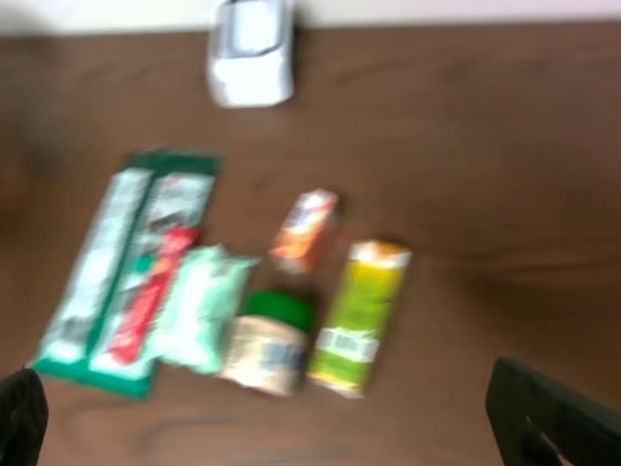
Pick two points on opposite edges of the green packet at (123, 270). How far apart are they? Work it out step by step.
Actual size ≈ 29.5 cm
Edges: (87, 384), (161, 151)
Apparent size = √((161 - 87)² + (384 - 151)²) = 244 px
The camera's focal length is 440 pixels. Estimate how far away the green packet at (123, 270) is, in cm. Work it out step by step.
Depth = focal length × actual size / apparent size = 440 × 29.5 / 244 = 53.2 cm
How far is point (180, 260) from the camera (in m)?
0.48
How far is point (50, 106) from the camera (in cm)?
67.4
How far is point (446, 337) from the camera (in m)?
0.40
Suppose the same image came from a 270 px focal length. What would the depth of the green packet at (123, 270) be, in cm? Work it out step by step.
Depth = focal length × actual size / apparent size = 270 × 29.5 / 244 = 32.6 cm
